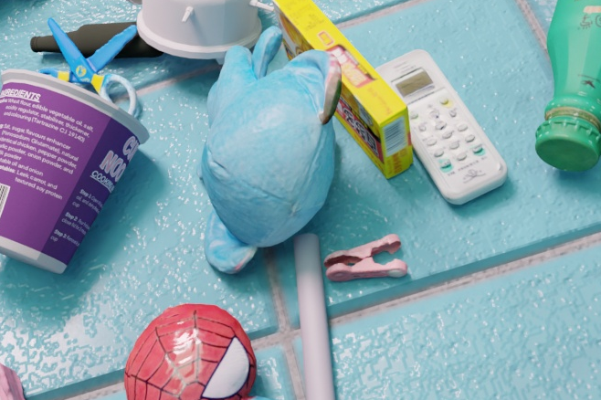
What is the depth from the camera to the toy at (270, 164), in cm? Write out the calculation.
Edge pixels: (267, 28), (242, 269)
Real span across the view ≈ 17.8 cm
Span in the image = √((267 − 242)² + (269 − 28)²) = 242 px
Focal length ≈ 840 px
Distance from the camera = focal length × real span ÷ span in the image = 840 × 17.8 ÷ 242 = 61.8 cm
